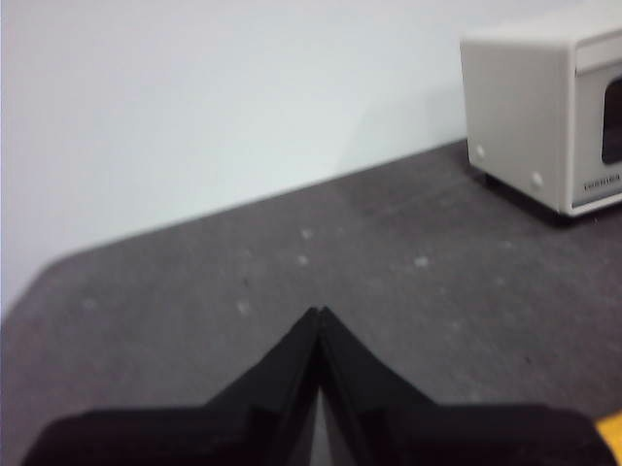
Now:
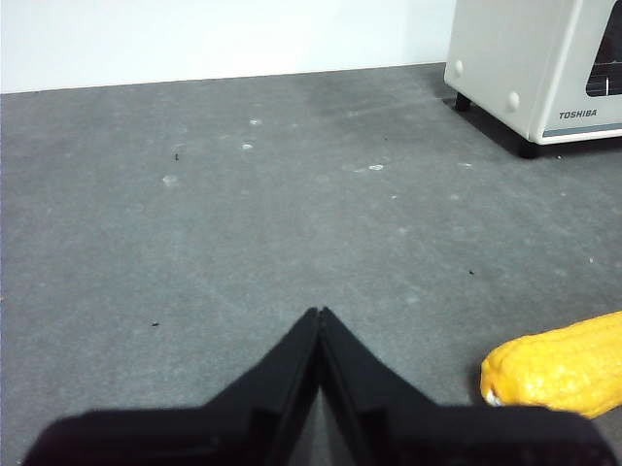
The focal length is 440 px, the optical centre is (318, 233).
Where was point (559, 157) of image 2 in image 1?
[595, 220]
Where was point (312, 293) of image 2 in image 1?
hidden
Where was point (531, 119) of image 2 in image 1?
[557, 194]
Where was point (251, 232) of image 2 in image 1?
hidden
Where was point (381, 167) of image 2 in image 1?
[426, 260]
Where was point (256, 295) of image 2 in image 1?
hidden
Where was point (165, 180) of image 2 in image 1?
[239, 306]
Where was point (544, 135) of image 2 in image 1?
[574, 205]
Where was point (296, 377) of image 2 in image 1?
on the gripper
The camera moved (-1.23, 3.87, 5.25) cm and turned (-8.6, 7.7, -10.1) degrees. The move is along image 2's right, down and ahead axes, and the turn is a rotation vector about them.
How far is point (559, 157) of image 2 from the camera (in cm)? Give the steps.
In image 1: (595, 220)
Lens distortion: small
With the camera's turn undone = (595, 220) rotated by (8.6, -7.7, 10.1) degrees = (524, 198)
Disparity in y = 198 - 157 = 41 px
Pixels from centre = 198 - 233 = -35 px
Depth = (focal length * move down - pixels from centre * move ahead) / disparity = (440 * 3.87 - (-35) * 5.25) / 41 = (1702.8 - (-183.75)) / 41 = 1886.55 / 41 = 46.0 cm
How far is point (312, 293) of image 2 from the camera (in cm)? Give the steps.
In image 1: hidden, so can't triangulate
Depth by eye: about 30.3 cm
